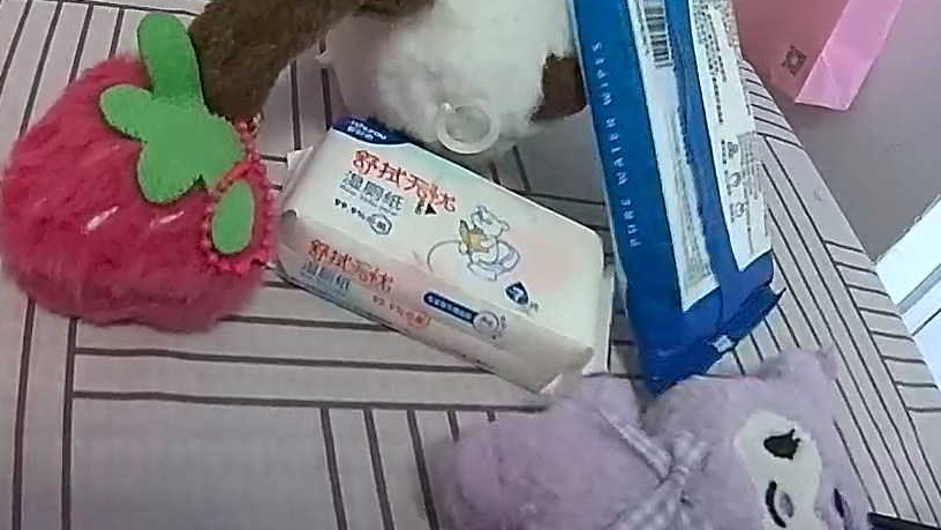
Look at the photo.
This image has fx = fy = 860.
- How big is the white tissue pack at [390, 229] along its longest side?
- 8.5 cm
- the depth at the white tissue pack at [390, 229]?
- 18.8 cm
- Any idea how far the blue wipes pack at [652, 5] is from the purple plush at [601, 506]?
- 12.7 cm
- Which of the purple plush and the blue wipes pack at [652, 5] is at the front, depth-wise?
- The purple plush
